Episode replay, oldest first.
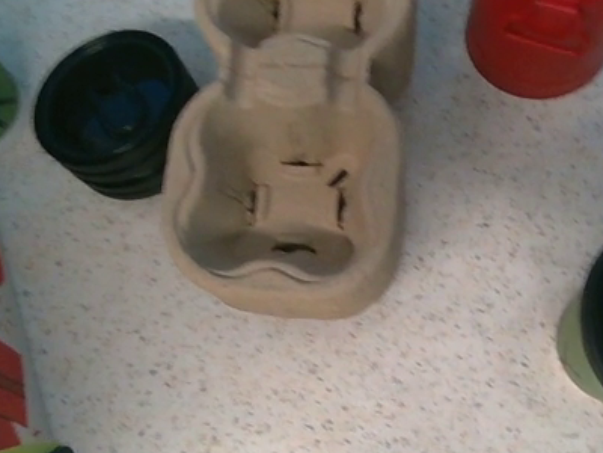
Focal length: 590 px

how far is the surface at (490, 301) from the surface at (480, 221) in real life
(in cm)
Close to 4.8 centimeters.

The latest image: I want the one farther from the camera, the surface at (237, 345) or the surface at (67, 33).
The surface at (67, 33) sits farther back.

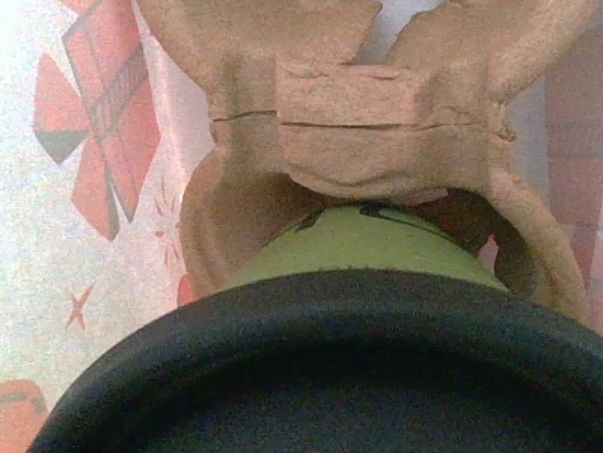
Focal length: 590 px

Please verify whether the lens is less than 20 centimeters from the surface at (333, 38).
Yes.

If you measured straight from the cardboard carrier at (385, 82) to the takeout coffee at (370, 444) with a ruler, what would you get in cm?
My estimate is 7.6 centimeters.

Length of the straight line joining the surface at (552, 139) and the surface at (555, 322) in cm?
Estimated: 11.2 centimeters.

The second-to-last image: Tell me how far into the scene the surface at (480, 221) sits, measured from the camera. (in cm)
Depth: 34.0 centimeters.

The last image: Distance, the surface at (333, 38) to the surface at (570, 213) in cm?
Estimated: 8.4 centimeters.

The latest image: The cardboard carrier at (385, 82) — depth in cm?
Maybe 11.3 centimeters.

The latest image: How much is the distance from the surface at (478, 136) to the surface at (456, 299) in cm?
Around 6.2 centimeters, point to point.

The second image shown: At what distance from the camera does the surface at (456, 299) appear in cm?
Roughly 6.0 centimeters from the viewpoint.

